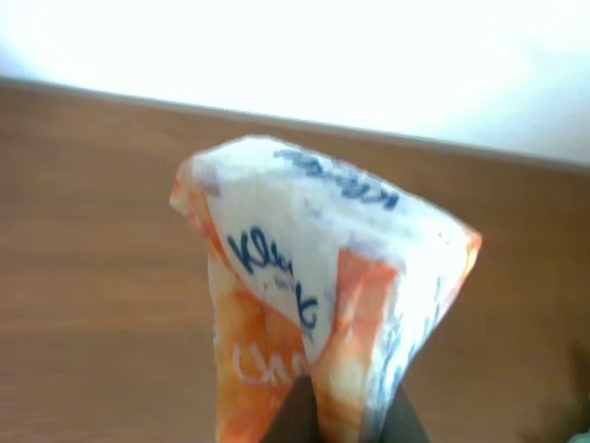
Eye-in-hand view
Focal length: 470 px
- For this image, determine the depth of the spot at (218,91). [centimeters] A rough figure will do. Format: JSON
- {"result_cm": 33}
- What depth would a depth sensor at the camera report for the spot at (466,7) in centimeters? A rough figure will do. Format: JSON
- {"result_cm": 26}
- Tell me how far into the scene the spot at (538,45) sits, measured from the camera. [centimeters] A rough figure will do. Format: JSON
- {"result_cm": 29}
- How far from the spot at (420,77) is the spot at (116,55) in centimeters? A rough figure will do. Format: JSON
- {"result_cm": 20}
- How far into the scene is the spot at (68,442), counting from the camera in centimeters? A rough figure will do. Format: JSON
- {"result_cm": 25}
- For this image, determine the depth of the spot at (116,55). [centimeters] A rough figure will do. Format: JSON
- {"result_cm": 29}
